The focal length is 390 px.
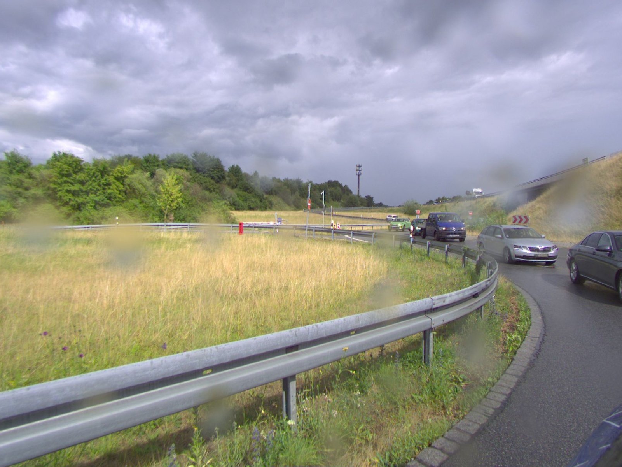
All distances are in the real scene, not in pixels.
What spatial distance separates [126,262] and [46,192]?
1513 inches

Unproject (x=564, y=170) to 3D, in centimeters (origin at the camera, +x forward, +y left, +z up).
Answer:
(5125, -3335, 796)

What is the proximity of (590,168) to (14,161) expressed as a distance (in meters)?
63.8

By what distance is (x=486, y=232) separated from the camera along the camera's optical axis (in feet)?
58.3

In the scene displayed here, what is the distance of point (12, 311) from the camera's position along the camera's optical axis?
736 centimetres

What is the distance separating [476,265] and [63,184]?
164 ft

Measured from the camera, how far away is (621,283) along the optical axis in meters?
8.19

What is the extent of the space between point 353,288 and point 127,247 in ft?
61.7

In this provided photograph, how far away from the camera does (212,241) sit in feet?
85.9

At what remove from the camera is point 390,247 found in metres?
20.5

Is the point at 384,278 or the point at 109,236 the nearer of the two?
the point at 384,278

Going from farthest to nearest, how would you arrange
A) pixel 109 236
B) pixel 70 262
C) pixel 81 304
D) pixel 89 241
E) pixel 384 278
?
pixel 109 236, pixel 89 241, pixel 70 262, pixel 384 278, pixel 81 304

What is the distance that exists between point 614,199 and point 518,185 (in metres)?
52.5

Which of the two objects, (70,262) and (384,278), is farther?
(70,262)

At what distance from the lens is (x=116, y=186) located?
49964mm

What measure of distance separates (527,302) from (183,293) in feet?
24.2

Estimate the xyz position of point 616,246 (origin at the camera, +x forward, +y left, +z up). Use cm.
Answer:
(867, -678, -28)

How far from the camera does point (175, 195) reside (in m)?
48.5

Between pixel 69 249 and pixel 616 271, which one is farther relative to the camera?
pixel 69 249

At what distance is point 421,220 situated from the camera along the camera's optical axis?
29731mm

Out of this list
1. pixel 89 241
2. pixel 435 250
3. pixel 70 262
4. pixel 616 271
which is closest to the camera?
pixel 616 271

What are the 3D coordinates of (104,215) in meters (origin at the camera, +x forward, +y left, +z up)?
(46.57, 25.10, 2.09)

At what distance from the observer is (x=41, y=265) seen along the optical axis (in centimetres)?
1669
